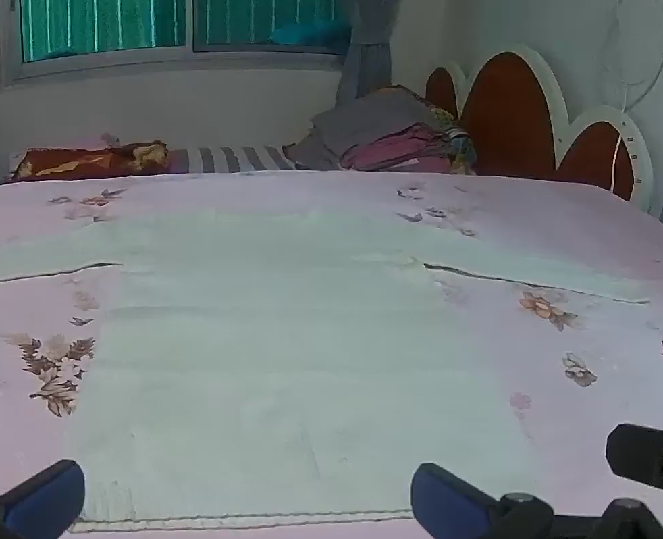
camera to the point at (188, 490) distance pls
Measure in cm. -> It's roughly 30.0 cm from the lens.
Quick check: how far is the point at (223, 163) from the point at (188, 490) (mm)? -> Estimated: 1791 mm.
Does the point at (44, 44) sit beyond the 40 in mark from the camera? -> yes
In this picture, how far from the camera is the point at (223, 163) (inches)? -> The point at (223, 163) sits about 77.2 in away.
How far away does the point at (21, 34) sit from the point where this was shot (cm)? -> I'd estimate 176.7 cm.
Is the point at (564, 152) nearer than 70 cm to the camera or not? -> no
